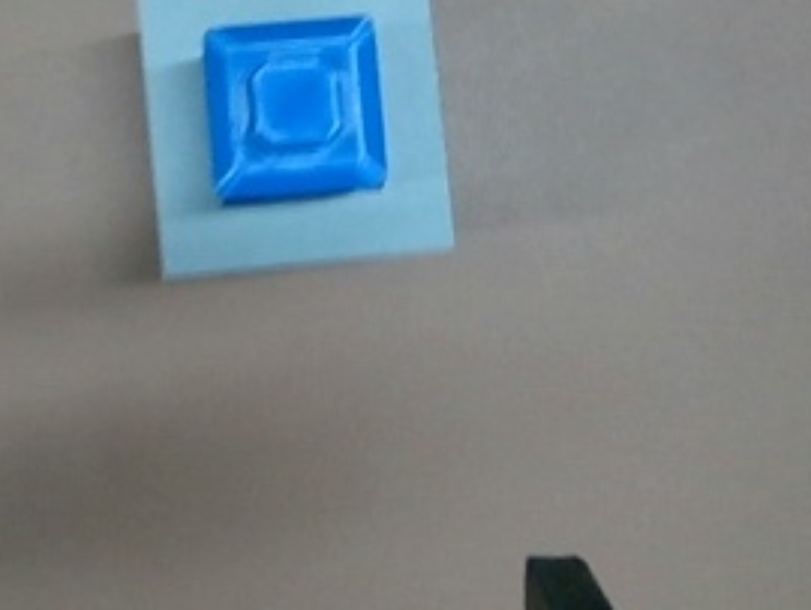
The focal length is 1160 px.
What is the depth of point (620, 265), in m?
0.42
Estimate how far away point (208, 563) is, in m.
0.42
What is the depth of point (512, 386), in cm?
42.0
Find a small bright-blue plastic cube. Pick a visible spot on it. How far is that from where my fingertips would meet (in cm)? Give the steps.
Where the fingertips would meet: at (193, 553), depth ≈ 15.5 cm
Small bright-blue plastic cube: at (295, 115), depth ≈ 29.8 cm
Ahead = object depth - fingertip depth = 29.8 - 15.5 = 14.3 cm
Right of the fingertips ≈ 1.7 cm
Down from the fingertips ≈ -6.3 cm
Distance = sqrt(ahead^2 + right^2 + down^2) = sqrt(14.3^2 + 1.7^2 + (-6.3)^2) = 15.7 cm
